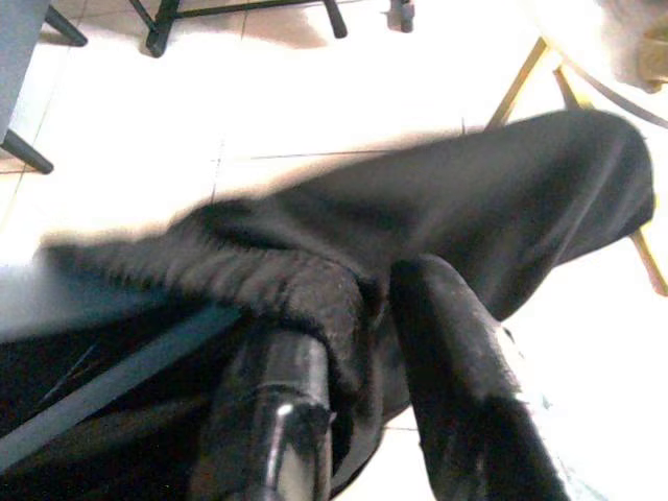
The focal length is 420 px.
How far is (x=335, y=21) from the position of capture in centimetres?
97.5

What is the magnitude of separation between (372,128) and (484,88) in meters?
0.253

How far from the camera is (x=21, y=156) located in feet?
3.318

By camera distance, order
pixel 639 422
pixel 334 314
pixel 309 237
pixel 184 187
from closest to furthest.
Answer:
pixel 334 314 → pixel 309 237 → pixel 639 422 → pixel 184 187

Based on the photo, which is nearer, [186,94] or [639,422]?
[639,422]

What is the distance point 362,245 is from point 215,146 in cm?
93.6

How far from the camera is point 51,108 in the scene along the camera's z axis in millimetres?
1106

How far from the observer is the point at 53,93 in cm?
111.9

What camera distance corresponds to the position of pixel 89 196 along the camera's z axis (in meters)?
0.999

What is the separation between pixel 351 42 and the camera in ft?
3.227

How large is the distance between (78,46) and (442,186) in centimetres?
138.2

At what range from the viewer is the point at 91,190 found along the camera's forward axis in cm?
100.4

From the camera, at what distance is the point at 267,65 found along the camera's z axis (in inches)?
39.75

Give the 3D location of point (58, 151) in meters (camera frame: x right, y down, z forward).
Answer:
(-0.697, -0.237, 1.058)

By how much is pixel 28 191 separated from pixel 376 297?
1.228 m

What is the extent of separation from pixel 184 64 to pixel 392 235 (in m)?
1.127

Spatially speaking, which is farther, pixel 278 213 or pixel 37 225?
pixel 37 225

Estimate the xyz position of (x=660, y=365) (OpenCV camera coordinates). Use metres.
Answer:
(0.552, 0.204, 0.701)

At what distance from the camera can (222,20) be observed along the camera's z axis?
1080mm

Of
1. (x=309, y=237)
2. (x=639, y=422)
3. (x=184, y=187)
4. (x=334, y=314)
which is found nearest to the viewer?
(x=334, y=314)

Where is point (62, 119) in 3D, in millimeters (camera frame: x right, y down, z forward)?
(-708, -328, 1087)

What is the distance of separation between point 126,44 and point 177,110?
0.291 m
